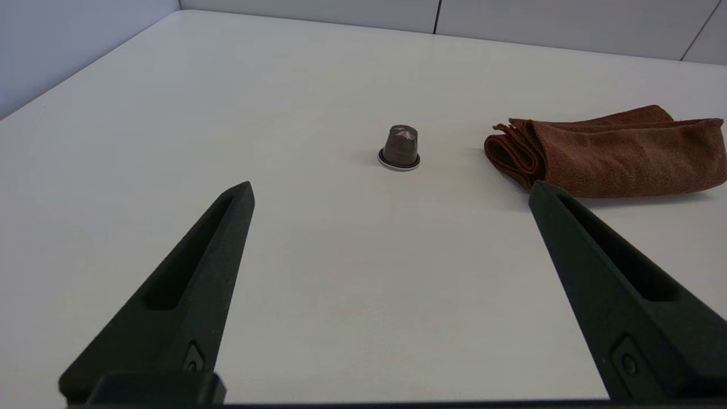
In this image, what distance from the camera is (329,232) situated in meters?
0.248

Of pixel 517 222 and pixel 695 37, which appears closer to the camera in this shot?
pixel 517 222

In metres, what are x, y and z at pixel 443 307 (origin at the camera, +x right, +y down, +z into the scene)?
(0.043, 0.056, 0.211)

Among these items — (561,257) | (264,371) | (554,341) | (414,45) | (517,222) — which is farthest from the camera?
(414,45)

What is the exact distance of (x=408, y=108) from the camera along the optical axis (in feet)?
1.293

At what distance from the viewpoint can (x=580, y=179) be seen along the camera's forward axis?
272 mm

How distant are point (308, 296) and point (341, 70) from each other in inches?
13.10

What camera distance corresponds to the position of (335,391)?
172 millimetres

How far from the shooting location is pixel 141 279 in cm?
20.9

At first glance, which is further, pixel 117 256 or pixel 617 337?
pixel 117 256

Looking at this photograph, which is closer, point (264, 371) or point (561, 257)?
point (561, 257)

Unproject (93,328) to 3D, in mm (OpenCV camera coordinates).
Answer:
(-140, 61, 185)

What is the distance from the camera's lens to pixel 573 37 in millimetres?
579

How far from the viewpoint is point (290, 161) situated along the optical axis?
12.00 inches

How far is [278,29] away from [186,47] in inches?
5.59

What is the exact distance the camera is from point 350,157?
1.037ft

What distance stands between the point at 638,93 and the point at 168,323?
0.591 metres

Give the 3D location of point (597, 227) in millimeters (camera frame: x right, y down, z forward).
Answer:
(59, 5, 94)

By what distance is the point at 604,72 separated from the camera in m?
0.527

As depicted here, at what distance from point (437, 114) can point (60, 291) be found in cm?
33.9

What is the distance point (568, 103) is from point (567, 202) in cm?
39.7

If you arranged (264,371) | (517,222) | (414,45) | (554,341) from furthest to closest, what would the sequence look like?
(414,45)
(517,222)
(554,341)
(264,371)

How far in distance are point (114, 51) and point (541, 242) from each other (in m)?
0.527
